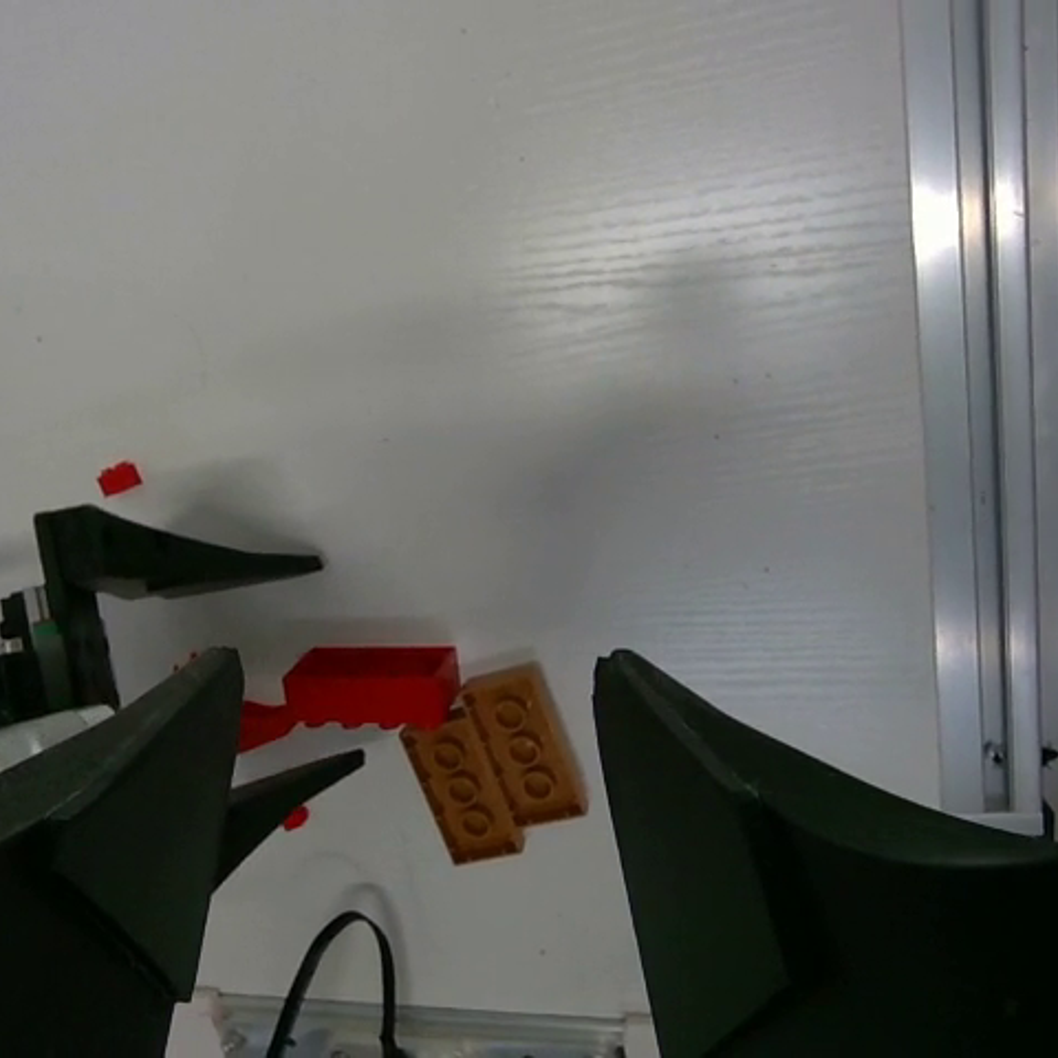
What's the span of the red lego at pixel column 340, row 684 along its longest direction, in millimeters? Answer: 68 millimeters.
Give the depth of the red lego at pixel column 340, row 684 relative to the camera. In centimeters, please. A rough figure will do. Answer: 34 centimeters.
